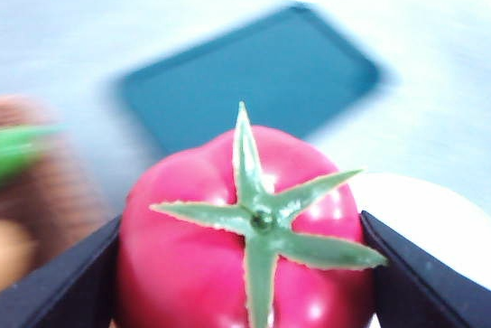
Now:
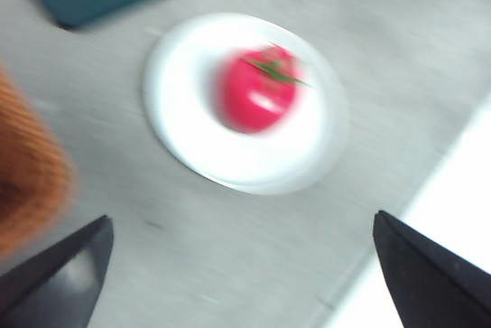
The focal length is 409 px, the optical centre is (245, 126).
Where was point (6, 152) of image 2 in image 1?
out of view
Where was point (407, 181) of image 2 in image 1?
out of view
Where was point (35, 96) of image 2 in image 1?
hidden
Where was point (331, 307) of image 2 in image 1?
out of view
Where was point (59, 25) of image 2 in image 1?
hidden
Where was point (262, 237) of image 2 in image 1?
out of view
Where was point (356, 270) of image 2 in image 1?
out of view
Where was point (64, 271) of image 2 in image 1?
on the gripper
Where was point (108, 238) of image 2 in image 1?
on the gripper
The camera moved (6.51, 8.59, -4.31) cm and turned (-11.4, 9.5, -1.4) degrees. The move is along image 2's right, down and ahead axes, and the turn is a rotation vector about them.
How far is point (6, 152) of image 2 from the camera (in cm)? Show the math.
In image 1: out of view, so can't triangulate
Depth ≈ 28.1 cm
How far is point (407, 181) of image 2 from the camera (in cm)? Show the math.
In image 1: out of view, so can't triangulate
Depth ≈ 42.3 cm
